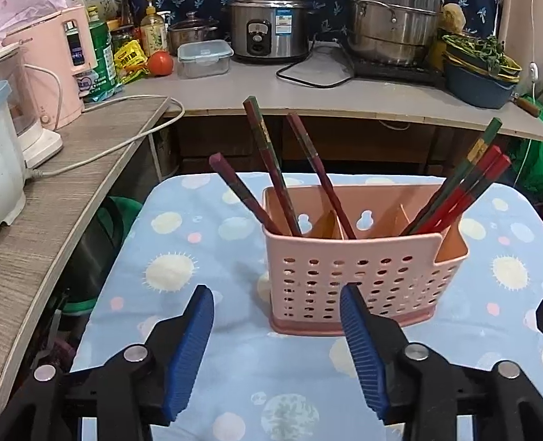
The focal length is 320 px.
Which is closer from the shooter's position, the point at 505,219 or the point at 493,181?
the point at 493,181

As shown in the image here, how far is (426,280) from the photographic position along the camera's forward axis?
0.266 m

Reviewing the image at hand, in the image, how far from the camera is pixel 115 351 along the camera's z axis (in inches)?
11.85

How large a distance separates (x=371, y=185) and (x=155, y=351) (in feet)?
0.761

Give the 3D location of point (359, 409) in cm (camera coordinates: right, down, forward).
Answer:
(8.0, 17.7, 25.7)

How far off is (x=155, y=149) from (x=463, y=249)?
2.187 feet

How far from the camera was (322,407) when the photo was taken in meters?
0.262

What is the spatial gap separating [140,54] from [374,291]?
36.77 inches

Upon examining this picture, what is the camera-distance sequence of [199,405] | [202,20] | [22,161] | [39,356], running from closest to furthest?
[199,405] < [22,161] < [39,356] < [202,20]

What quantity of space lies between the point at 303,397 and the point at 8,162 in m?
0.441

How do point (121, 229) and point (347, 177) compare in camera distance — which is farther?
point (121, 229)

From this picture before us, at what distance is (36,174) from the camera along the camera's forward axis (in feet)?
1.359

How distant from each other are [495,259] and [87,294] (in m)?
0.703

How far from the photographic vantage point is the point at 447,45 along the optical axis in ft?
2.252

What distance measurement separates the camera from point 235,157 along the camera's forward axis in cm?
86.7

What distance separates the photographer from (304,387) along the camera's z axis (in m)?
0.278

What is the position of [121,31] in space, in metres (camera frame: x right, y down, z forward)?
(-0.461, -0.569, 0.788)

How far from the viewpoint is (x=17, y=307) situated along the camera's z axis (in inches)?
10.21

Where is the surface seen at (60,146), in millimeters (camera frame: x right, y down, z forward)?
(-376, -126, 477)

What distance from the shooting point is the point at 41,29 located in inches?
16.79

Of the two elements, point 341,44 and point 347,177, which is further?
point 341,44

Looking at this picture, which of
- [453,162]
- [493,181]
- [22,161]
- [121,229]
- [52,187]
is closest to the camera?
[493,181]

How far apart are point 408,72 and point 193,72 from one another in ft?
1.910
